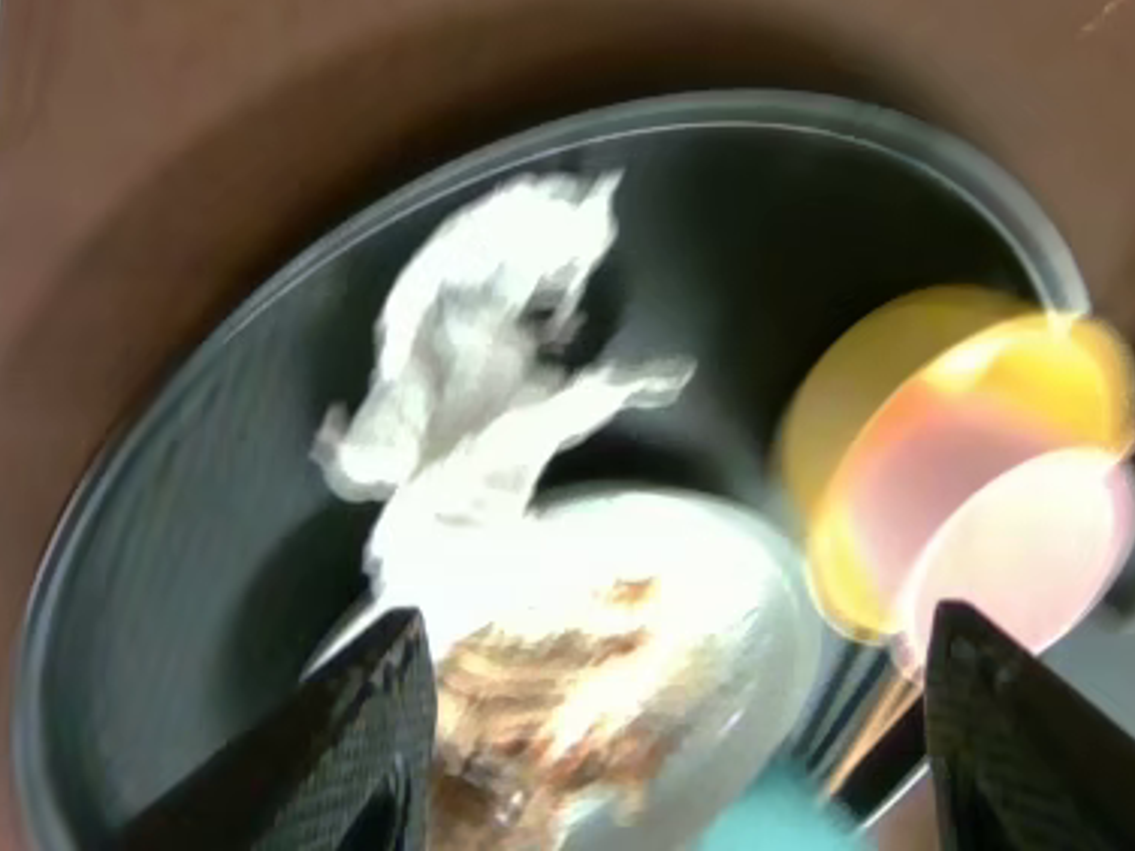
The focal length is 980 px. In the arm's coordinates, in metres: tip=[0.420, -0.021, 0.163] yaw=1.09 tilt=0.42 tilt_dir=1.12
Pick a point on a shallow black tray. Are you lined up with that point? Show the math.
Shallow black tray: at (810, 206)
Going straight down, the gripper lands at: (405, 181)
Gap right in the image ~ 0.117 m
Gap up in the image ~ -0.026 m
Image right, in the arm's axes = (cos(yaw), sin(yaw)) = (cos(1.09), sin(1.09)) = (0.462, 0.887)
Image up, in the arm's axes = (-sin(yaw), cos(yaw)) = (-0.887, 0.462)
Move = gap right * image right + gap up * image up = 0.117 * (0.462, 0.887) + (-0.026) * (-0.887, 0.462) = (0.077, 0.092) m
Goal = tip + move = (0.420, -0.021) + (0.077, 0.092) = (0.497, 0.071) m
Distance to move = sqrt(0.077**2 + 0.092**2) = 0.120 m
Lined up (within 0.02 m)? 0.120 >= 0.02, so no
